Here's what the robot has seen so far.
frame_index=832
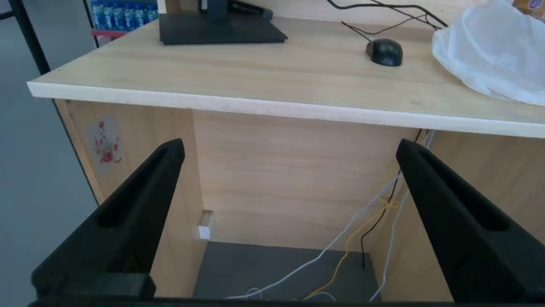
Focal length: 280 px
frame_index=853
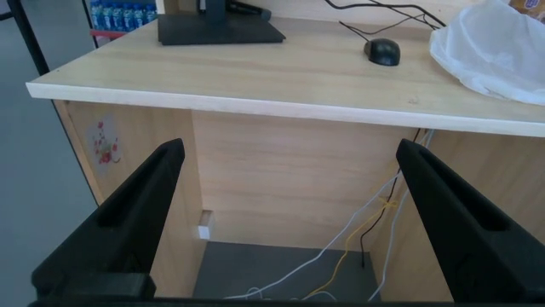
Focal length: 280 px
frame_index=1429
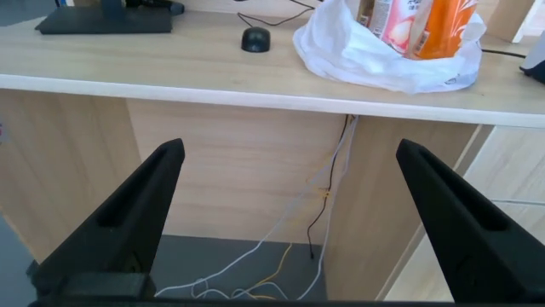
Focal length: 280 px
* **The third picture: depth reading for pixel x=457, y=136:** 43.2 cm
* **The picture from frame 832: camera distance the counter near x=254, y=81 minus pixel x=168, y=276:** -44.1 cm
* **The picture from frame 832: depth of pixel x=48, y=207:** 130.1 cm
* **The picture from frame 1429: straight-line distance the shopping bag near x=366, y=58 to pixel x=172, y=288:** 114.3 cm
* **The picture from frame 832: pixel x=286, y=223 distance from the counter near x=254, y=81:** 90.5 cm
